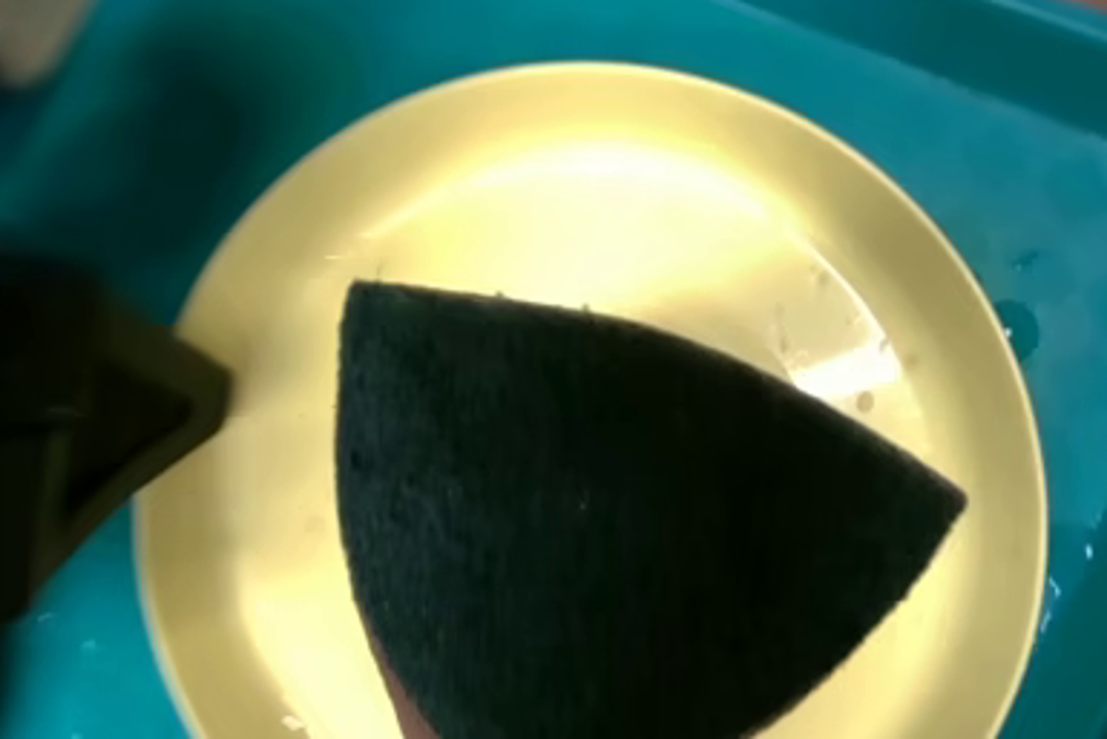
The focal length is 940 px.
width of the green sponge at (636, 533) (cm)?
About 4.3 cm
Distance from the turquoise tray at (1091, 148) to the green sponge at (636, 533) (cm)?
About 16.4 cm
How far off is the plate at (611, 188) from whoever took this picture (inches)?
About 7.9 in
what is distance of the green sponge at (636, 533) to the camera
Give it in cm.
About 8.0 cm
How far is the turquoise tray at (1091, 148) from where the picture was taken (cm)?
About 18.6 cm
